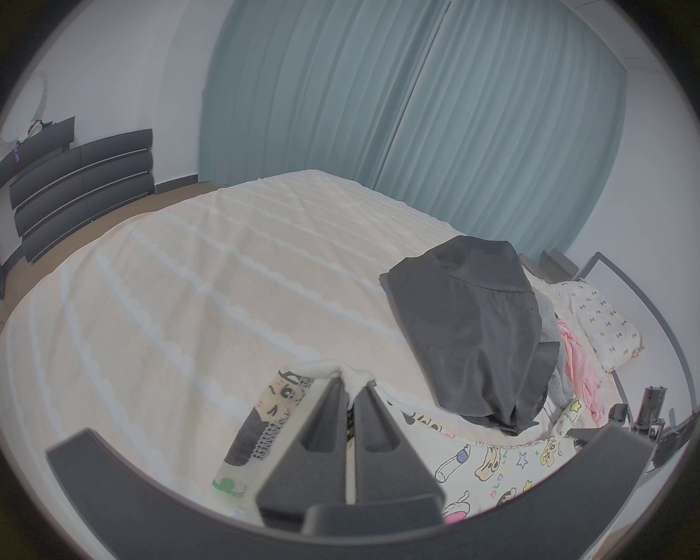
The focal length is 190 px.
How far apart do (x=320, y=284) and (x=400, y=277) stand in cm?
11.5

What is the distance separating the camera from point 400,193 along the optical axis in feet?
3.96

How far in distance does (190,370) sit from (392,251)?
399 mm

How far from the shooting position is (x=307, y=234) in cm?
35.9

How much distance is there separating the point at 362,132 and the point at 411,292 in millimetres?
1256

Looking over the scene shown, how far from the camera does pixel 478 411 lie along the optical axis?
0.508 feet

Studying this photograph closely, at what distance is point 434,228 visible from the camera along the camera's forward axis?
2.432ft

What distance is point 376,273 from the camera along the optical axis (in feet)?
1.08

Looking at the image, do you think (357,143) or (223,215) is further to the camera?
(357,143)

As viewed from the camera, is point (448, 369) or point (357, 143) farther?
point (357, 143)

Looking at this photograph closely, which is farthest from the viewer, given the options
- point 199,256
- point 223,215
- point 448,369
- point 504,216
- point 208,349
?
point 504,216

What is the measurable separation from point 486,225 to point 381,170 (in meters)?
0.85

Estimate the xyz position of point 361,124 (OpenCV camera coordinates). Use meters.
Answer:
(0.082, -1.002, 1.009)

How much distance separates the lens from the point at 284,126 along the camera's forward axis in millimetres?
1103

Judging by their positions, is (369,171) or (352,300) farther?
(369,171)

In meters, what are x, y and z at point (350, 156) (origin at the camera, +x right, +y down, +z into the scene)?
(0.012, -0.841, 1.149)

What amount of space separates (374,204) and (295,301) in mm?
598

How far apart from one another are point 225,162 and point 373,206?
158.9cm

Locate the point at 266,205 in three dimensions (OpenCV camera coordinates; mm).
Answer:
(-198, -181, 418)

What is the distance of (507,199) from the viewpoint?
1.02 meters

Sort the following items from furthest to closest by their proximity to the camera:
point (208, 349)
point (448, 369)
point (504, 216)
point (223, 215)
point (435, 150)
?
point (504, 216)
point (435, 150)
point (223, 215)
point (448, 369)
point (208, 349)

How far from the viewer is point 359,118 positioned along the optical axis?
3.240 feet

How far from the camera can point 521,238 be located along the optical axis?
1143 millimetres
